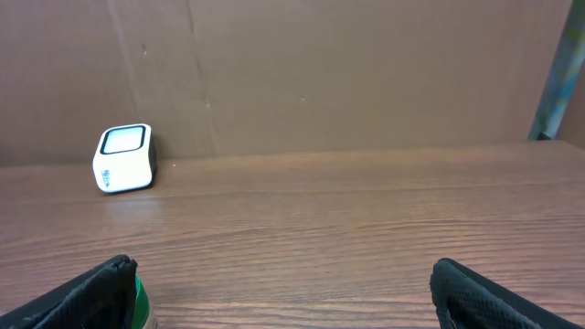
Prompt: Please identify which of the spot at (529, 150) and the spot at (461, 288) is nearest the camera.
Response: spot at (461, 288)

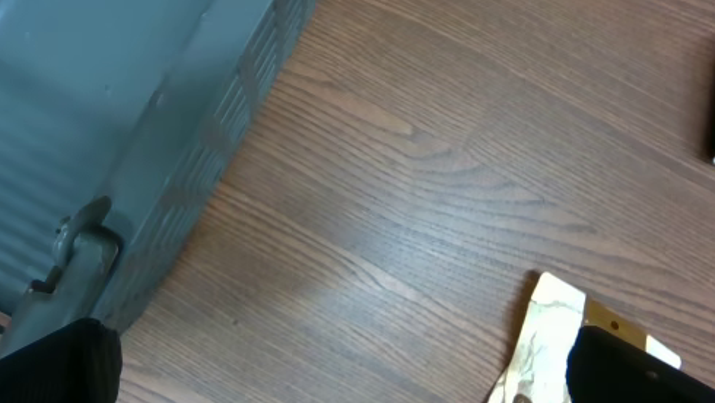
Prompt: Please identify which of the spot at (651, 215) and the spot at (0, 259) is nearest the camera.
Response: spot at (0, 259)

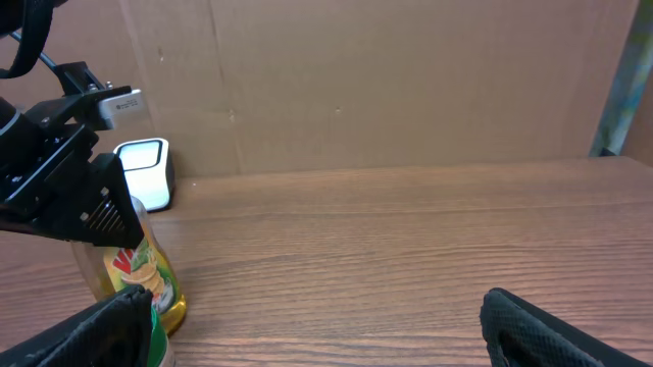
Prompt: Please identify which of the spot at (118, 69) and the spot at (490, 327) is nearest the camera.
Response: spot at (490, 327)

